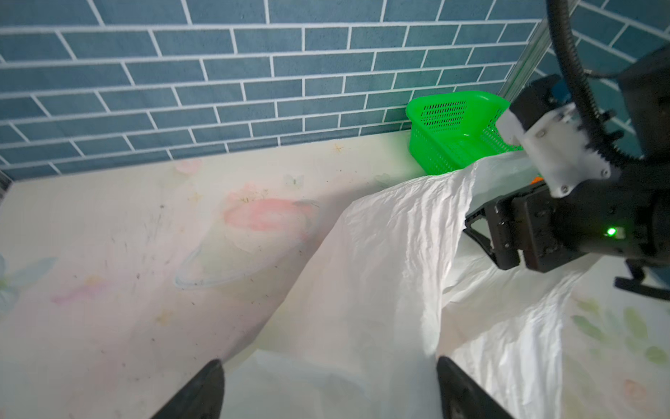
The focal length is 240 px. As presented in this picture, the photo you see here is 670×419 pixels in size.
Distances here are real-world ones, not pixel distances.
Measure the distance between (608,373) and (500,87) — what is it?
71.3cm

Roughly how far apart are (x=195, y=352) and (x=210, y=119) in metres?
0.41

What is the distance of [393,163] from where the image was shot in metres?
0.58

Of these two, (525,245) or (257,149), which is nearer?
(525,245)

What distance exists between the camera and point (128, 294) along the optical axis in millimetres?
339

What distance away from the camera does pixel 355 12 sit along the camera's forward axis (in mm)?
477

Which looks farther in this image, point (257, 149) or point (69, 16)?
point (257, 149)

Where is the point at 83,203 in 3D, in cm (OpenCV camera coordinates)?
(-45.9, -1.1, 42.6)

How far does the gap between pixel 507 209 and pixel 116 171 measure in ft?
2.14

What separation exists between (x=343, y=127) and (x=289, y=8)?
0.883 feet

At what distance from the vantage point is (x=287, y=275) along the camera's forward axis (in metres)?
0.39

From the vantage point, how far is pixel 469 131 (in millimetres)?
689

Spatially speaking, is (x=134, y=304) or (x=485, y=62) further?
(x=485, y=62)

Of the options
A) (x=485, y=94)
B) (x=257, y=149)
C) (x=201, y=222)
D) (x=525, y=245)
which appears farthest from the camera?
(x=485, y=94)

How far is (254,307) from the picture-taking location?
34.9 centimetres

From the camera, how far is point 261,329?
33.0cm

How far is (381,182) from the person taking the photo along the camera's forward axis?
1.778 ft

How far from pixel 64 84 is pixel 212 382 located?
1.781ft

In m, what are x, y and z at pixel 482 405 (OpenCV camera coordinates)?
(0.041, 0.051, 0.064)

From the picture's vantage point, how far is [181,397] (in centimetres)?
6.5

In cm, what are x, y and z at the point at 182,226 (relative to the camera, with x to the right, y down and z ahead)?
(-27.1, 2.9, 41.9)

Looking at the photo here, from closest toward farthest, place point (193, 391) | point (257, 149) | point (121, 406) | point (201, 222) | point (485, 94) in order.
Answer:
point (193, 391), point (121, 406), point (201, 222), point (257, 149), point (485, 94)

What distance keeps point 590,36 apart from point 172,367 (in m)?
1.00
